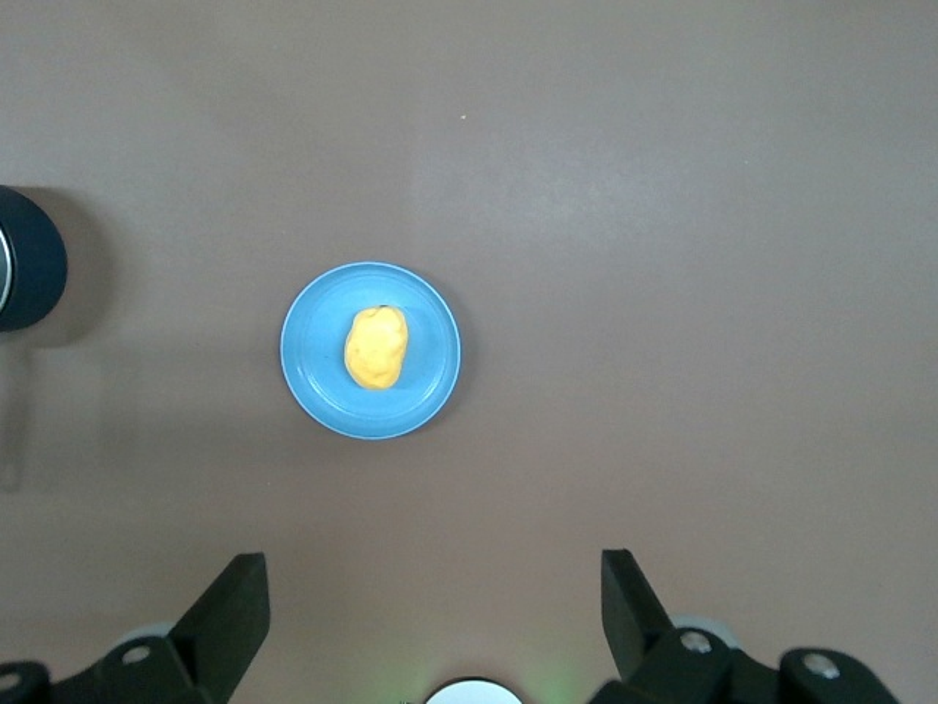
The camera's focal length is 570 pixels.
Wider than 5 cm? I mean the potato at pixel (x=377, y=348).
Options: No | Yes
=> Yes
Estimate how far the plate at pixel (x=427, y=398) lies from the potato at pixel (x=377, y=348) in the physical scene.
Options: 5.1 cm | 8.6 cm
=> 8.6 cm
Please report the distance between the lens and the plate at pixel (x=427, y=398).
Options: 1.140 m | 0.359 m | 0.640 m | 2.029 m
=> 0.640 m
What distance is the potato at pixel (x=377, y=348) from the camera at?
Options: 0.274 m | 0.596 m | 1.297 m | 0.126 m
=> 0.596 m
